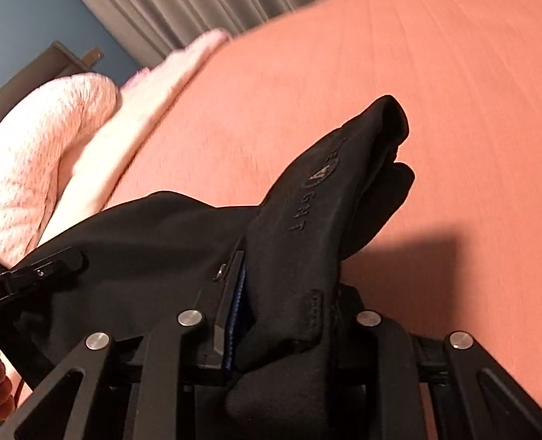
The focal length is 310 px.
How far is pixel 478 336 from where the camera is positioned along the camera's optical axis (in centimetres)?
15.4

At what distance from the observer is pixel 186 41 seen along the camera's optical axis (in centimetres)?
159.3

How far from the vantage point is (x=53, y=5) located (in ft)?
4.018

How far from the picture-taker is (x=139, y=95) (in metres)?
1.023

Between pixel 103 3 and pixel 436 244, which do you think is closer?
pixel 436 244

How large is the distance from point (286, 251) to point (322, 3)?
3.338 ft

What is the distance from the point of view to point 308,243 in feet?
0.315

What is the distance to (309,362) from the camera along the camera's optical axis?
0.076m

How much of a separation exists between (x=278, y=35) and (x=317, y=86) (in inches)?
17.91

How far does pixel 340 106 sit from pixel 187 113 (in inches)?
18.33

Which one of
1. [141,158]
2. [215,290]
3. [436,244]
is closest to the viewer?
[215,290]

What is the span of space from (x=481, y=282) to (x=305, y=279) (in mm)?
157

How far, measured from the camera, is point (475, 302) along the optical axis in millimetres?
168

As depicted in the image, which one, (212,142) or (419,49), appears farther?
(212,142)

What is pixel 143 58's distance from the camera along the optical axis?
1.796 meters

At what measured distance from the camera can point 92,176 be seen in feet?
2.275

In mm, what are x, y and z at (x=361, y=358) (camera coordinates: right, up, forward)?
(22, -36, 72)

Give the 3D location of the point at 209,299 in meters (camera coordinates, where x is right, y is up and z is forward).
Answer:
(-0.019, -0.025, 0.095)

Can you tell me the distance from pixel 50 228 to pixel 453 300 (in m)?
0.812

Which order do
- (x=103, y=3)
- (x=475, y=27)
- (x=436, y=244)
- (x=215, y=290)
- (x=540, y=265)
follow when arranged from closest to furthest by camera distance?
(x=215, y=290), (x=540, y=265), (x=436, y=244), (x=475, y=27), (x=103, y=3)

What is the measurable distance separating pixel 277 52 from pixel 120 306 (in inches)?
27.14

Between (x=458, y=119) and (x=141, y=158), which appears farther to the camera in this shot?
(x=141, y=158)

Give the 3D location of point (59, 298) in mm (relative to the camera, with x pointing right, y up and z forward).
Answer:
(-152, -61, 182)
